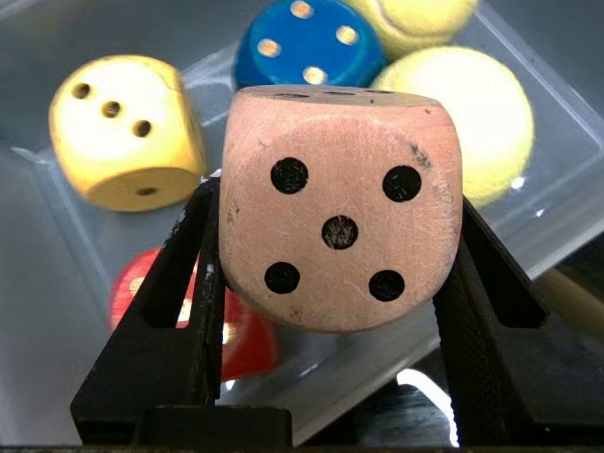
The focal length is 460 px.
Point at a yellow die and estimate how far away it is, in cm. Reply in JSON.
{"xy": [123, 134], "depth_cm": 16.3}
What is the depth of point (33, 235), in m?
0.19
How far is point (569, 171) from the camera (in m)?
0.21
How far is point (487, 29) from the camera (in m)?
0.24
